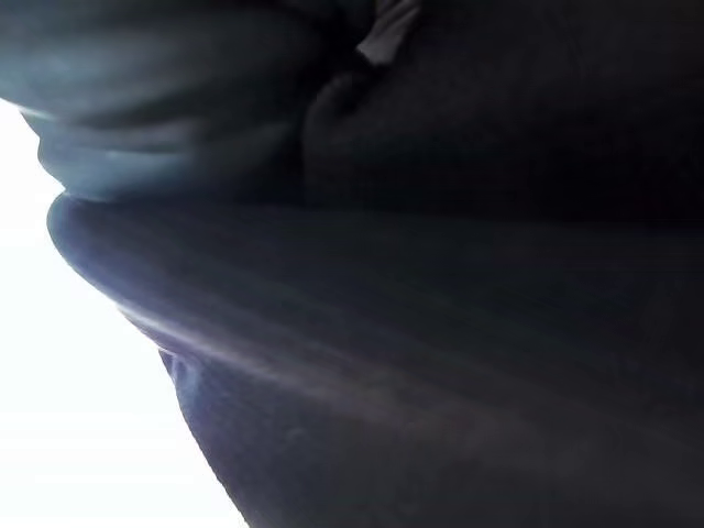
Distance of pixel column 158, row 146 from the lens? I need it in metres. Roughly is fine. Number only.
0.05
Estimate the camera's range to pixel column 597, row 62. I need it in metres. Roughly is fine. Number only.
0.04
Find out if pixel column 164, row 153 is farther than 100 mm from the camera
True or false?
false
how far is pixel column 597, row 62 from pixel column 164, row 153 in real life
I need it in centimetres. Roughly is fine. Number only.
6
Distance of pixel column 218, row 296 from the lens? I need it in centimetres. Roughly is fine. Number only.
5
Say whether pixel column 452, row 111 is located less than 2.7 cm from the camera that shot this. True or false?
false
